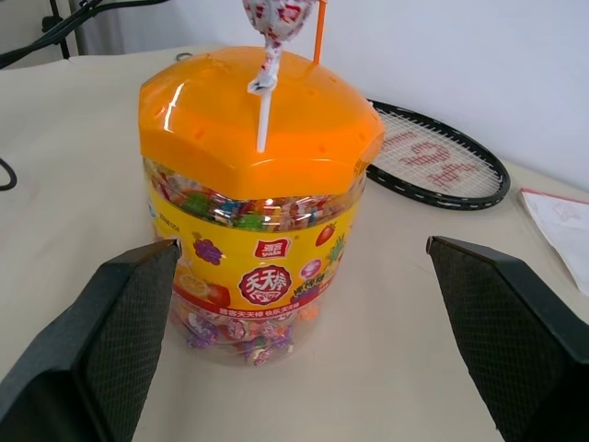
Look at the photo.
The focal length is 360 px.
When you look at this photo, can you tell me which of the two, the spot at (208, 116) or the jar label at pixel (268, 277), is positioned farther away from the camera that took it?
Farther: the jar label at pixel (268, 277)

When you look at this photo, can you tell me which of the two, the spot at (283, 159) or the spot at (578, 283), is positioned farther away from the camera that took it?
Farther: the spot at (578, 283)

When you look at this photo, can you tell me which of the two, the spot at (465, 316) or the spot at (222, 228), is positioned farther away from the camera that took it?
Farther: the spot at (222, 228)

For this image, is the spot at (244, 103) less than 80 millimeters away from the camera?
No

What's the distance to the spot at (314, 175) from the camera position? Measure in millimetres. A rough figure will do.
172 millimeters from the camera.

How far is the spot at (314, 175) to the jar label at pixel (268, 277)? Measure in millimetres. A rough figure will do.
Somewhere around 74 millimeters.

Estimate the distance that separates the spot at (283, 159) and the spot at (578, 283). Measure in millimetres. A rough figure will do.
That's roughly 384 millimeters.

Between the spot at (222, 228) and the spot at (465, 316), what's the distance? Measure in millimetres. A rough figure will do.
Roughly 132 millimeters in a straight line.

